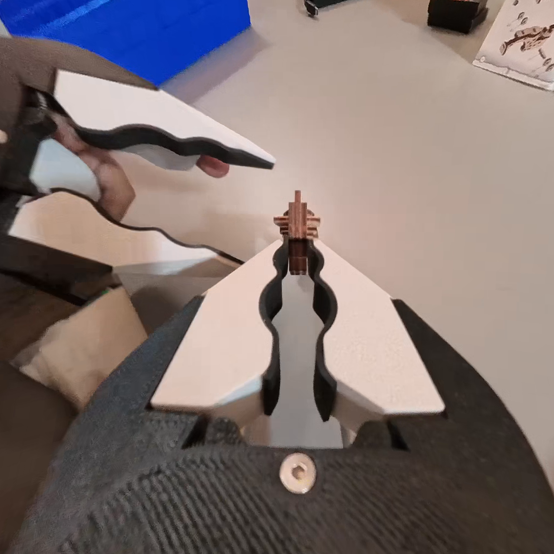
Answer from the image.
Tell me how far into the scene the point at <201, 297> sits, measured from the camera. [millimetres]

97 millimetres

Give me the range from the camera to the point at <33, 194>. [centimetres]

14.0 centimetres

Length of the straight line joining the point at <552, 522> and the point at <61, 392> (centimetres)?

36.7 centimetres

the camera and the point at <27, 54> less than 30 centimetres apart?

Yes

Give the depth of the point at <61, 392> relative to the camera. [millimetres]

308 millimetres

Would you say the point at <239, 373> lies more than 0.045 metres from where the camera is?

Yes

